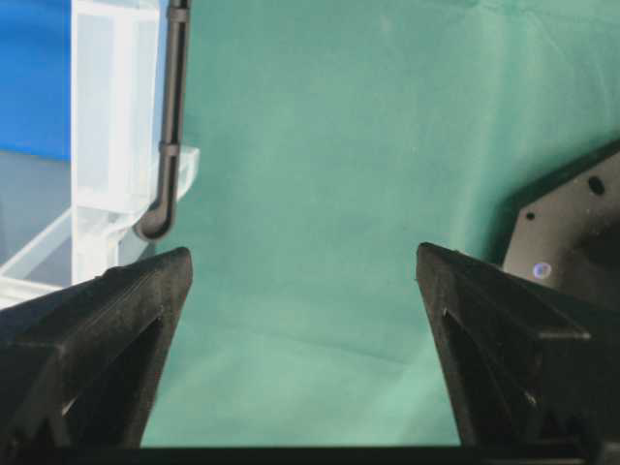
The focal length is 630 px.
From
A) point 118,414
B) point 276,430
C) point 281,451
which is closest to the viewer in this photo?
point 281,451

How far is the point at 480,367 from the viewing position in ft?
0.413

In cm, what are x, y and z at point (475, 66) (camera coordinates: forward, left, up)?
(36.0, -9.7, 10.0)

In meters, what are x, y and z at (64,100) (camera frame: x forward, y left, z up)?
(0.373, 0.143, 0.083)

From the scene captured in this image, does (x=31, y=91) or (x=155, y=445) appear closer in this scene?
(x=31, y=91)

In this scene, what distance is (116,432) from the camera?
118mm

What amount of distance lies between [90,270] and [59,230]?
0.080 metres

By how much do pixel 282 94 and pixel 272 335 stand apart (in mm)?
171

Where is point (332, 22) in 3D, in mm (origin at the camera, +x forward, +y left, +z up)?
(358, -15, 124)

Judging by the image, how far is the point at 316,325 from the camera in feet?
1.448

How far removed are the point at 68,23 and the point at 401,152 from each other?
20.7 centimetres

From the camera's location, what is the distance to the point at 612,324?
0.315ft

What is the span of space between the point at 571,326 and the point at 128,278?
0.264 feet

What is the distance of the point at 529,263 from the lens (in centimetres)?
38.5

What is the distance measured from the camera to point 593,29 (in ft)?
1.138

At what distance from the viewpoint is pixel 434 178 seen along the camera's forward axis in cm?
39.0

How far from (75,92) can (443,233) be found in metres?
0.254

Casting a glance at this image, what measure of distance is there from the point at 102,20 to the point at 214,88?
0.171 metres

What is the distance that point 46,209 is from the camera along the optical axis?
1.068 feet

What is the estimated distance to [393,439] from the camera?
0.476m

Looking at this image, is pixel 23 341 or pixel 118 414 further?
pixel 118 414

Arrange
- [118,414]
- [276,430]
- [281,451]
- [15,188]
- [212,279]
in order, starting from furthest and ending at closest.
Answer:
[276,430]
[212,279]
[15,188]
[118,414]
[281,451]
